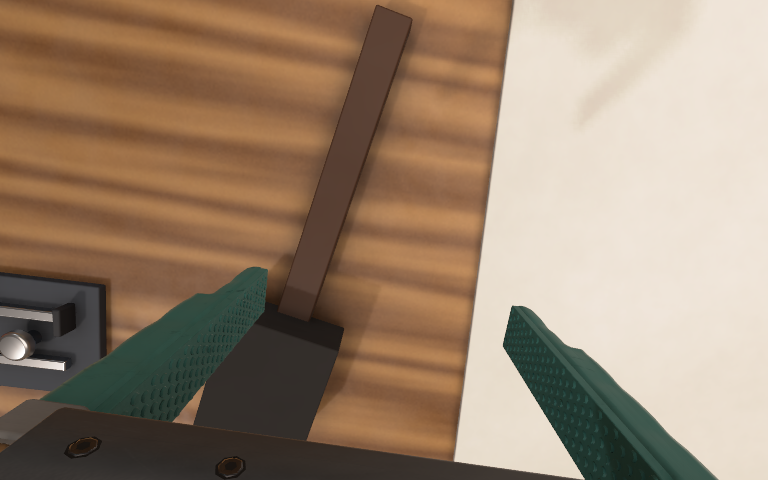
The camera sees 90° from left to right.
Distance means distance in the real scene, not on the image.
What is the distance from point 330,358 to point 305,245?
11.1cm

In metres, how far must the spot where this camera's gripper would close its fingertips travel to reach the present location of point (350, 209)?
0.21

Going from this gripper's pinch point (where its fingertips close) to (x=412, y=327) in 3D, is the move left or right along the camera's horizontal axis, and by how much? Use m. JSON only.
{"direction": "right", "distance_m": 0.030}

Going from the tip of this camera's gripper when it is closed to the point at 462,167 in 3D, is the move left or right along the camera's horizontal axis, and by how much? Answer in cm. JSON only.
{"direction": "right", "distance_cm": 7.8}

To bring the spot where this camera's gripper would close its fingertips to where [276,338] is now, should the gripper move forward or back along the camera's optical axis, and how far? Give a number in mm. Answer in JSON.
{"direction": "forward", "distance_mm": 154}

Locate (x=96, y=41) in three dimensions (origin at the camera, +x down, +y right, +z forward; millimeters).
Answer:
(-192, -277, 372)

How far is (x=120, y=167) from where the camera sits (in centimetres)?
39.5

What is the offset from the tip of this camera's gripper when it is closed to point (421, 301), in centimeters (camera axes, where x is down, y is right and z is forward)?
(3.1, 3.9, 21.7)

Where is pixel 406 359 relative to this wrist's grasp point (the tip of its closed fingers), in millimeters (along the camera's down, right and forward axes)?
(99, 24, 230)

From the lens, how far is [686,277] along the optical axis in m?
0.41

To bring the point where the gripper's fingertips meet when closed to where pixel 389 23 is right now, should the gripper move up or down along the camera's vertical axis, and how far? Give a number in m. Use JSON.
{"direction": "up", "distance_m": 0.228}

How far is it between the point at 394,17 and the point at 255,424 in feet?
1.32

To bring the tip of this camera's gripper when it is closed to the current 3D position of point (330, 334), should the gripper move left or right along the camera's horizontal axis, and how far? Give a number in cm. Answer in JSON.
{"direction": "left", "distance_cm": 5.6}

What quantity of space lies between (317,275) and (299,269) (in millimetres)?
19

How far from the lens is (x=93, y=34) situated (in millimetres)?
371

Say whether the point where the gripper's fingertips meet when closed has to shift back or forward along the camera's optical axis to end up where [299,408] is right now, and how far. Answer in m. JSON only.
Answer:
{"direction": "forward", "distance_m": 0.167}

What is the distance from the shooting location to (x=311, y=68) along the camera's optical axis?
37.6cm

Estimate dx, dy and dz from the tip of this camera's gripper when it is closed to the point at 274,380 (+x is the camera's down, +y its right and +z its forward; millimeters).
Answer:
(98, -106, 162)

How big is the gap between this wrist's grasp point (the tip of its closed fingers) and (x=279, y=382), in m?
0.22

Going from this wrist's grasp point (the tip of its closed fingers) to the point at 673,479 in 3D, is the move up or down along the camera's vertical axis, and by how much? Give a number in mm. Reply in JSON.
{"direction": "down", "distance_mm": 21}
